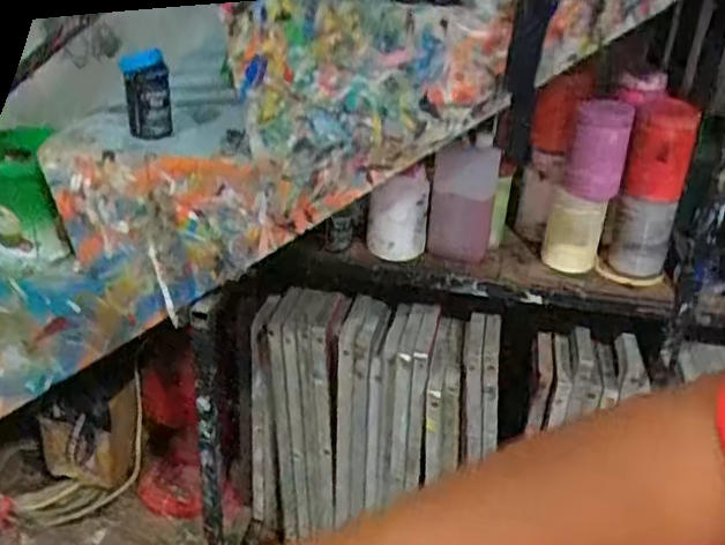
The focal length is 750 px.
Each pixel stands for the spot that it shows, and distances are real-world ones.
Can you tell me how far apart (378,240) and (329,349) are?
0.685 feet

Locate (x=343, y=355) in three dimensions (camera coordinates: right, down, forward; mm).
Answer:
(-32, 140, 1277)

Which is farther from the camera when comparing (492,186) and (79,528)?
(79,528)

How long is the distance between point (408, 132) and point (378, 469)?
2.166ft

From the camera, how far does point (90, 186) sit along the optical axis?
3.388 ft

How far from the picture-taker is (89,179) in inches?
40.46

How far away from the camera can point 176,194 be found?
102.1cm

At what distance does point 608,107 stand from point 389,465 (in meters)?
0.701

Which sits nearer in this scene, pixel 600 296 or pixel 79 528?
pixel 600 296

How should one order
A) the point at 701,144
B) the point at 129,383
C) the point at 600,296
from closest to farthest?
the point at 701,144 → the point at 600,296 → the point at 129,383

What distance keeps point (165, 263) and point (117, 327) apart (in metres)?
0.155

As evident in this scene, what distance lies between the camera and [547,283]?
1.254 meters

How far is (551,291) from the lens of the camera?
4.114 ft

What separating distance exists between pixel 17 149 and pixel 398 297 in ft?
2.128

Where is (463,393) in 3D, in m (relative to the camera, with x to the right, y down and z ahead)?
(0.169, 0.202, 1.261)

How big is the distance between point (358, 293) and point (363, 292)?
1.9 centimetres

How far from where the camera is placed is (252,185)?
1001mm

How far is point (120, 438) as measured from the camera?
5.021ft

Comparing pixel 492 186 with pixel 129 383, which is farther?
pixel 129 383

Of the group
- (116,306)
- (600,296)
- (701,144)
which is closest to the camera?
(701,144)

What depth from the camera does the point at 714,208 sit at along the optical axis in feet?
3.522

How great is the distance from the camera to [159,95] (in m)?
1.017

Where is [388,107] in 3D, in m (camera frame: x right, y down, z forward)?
(0.031, -0.198, 0.908)
